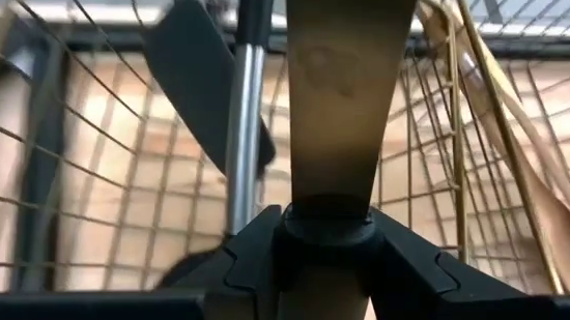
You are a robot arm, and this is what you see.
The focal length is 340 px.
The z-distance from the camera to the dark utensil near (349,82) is 65 mm.
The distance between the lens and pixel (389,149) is 307 mm.
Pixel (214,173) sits 271 mm from the camera.
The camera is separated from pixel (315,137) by 73 mm.
